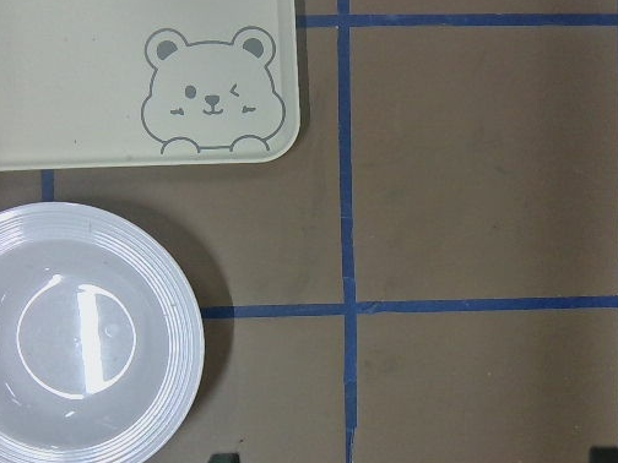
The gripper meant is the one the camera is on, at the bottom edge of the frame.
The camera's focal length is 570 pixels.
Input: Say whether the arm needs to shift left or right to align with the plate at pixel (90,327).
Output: Left, as far as I can tell.
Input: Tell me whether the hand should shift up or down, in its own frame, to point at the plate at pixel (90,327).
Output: Go down.
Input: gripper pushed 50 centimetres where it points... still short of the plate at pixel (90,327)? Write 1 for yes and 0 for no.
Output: 0
